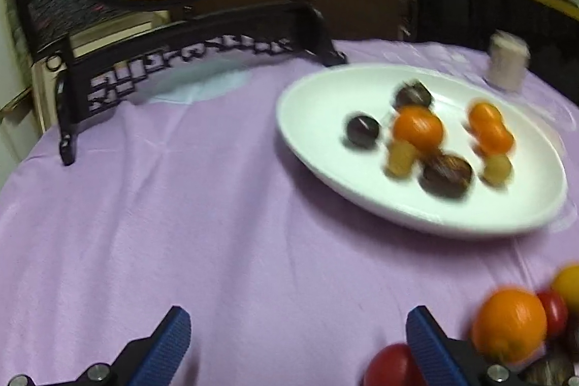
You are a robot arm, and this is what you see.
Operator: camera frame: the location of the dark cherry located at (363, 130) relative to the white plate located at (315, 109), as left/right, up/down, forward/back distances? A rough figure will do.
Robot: 3 cm to the right; 3 cm down; 5 cm back
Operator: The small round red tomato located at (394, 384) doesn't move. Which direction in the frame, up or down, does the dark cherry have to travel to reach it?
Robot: down
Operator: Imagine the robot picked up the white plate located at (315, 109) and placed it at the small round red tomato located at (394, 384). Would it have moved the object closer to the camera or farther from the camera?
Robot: closer
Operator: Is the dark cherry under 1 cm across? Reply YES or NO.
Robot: NO
